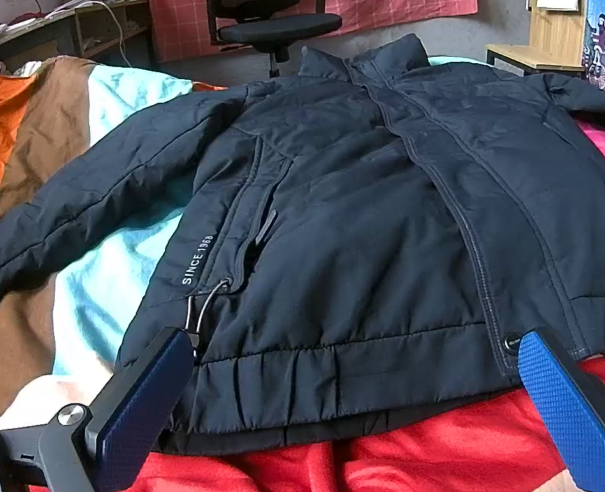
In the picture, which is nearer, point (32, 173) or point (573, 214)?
point (573, 214)

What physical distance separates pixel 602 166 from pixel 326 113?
32.0 cm

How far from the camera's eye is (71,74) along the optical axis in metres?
0.549

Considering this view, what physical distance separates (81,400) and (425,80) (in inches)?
23.00

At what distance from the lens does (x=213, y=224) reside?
30.7 cm

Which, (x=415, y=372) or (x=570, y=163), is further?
(x=570, y=163)

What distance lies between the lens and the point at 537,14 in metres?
1.261

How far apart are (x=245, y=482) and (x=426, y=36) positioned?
233.7 centimetres

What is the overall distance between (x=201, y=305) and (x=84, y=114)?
450mm

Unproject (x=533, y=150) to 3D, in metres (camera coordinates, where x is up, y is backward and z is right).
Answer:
(0.086, -0.310, 0.209)

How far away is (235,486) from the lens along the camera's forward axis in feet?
0.539

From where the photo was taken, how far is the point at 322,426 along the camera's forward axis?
7.42 inches

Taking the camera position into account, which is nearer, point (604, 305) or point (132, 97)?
point (604, 305)

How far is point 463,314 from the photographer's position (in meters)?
0.210

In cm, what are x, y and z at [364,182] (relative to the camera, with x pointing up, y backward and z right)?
(4.8, -29.5, 4.7)

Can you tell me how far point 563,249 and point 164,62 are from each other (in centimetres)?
210.4

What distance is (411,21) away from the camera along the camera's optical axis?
1902 mm

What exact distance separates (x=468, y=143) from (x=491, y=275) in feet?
0.579

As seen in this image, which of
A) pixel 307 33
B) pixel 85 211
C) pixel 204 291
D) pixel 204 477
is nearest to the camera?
pixel 204 477

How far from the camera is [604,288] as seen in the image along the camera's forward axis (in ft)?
0.686

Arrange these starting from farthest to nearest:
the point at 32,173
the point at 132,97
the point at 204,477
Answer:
the point at 132,97 → the point at 32,173 → the point at 204,477

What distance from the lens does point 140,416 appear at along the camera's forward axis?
86 millimetres

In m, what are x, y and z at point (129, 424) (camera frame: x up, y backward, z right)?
(-0.041, -0.080, -0.041)
